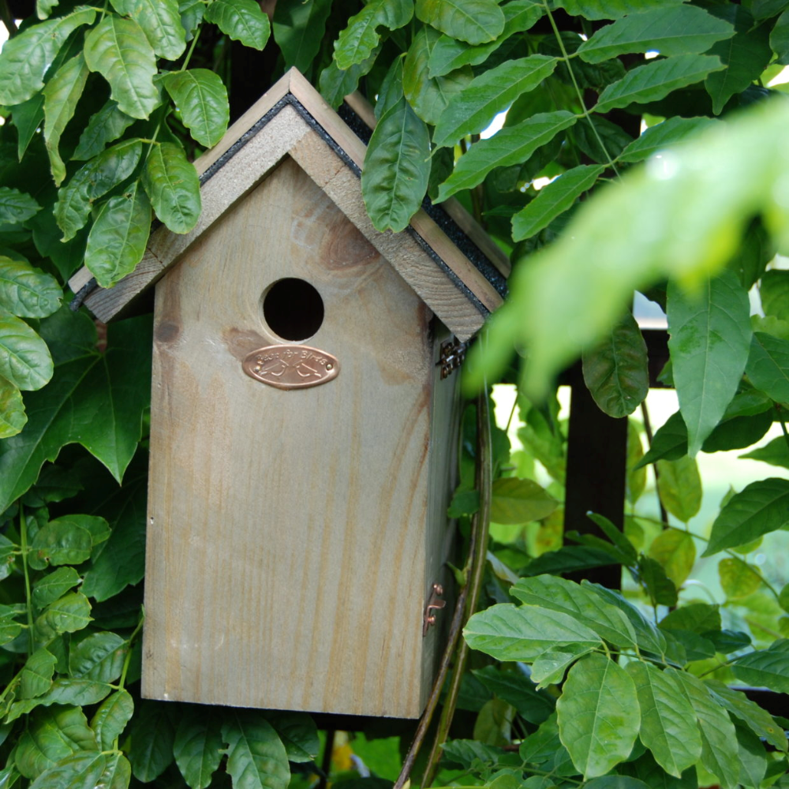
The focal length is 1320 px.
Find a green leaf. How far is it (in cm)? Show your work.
Position in the image: (708, 350)
Edge pixels: (693, 456), (716, 278)
Apparent size = √((716 - 693)² + (456 - 278)²) = 179 px
True size ≈ 6.8 cm
Depth = focal length × true size / apparent size = 1320 × 6.8 / 179 = 50.1 cm
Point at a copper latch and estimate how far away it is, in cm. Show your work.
Position in the image: (432, 607)
Edge pixels: (423, 636), (440, 585)
Apparent size = √((440 - 423)² + (636 - 585)²) = 54 px
True size ≈ 2.6 cm
Depth = focal length × true size / apparent size = 1320 × 2.6 / 54 = 63.6 cm
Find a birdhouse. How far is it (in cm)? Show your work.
Position in the image: (299, 426)
Edge pixels: (294, 705), (308, 85)
Apparent size = √((308 - 294)² + (705 - 85)²) = 620 px
True size ≈ 29.1 cm
Depth = focal length × true size / apparent size = 1320 × 29.1 / 620 = 62.0 cm
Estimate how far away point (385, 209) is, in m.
0.570
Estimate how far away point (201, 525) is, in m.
0.630
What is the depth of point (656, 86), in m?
0.523
